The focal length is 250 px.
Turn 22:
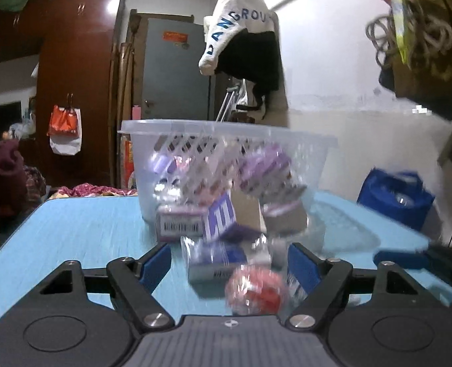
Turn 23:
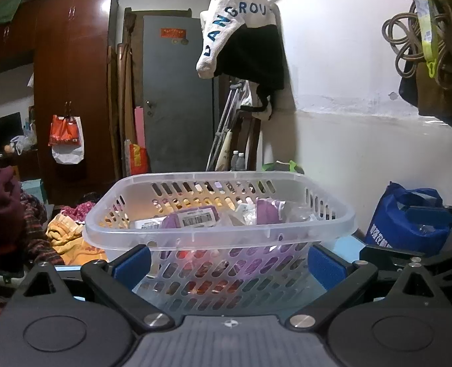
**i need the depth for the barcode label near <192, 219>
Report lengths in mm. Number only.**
278

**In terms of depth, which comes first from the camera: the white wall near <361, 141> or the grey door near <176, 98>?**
white wall

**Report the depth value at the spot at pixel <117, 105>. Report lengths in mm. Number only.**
2269

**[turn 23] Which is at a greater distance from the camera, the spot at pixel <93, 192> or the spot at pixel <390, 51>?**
spot at pixel <93, 192>

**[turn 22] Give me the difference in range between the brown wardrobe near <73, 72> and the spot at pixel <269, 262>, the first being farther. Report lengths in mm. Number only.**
1629

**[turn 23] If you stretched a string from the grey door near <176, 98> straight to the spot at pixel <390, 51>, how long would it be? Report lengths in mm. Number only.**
2205

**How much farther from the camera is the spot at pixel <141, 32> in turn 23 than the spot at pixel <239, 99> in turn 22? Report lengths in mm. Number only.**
670

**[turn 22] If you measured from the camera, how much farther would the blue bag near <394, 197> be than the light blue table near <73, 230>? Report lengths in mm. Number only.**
369

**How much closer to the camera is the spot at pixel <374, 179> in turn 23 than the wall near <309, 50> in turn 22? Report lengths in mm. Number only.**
306

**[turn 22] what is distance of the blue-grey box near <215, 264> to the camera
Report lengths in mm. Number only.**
191

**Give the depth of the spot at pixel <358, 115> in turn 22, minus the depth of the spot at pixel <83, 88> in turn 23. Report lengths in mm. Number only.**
-1003

